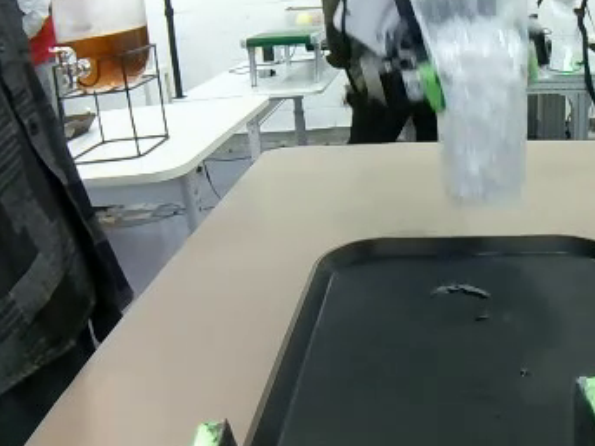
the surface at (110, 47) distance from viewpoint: 94.8 centimetres.
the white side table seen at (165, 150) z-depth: 102.1 centimetres.
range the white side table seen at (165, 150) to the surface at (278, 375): 70.1 centimetres.
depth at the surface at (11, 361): 44.9 centimetres.
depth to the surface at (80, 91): 96.6 centimetres.
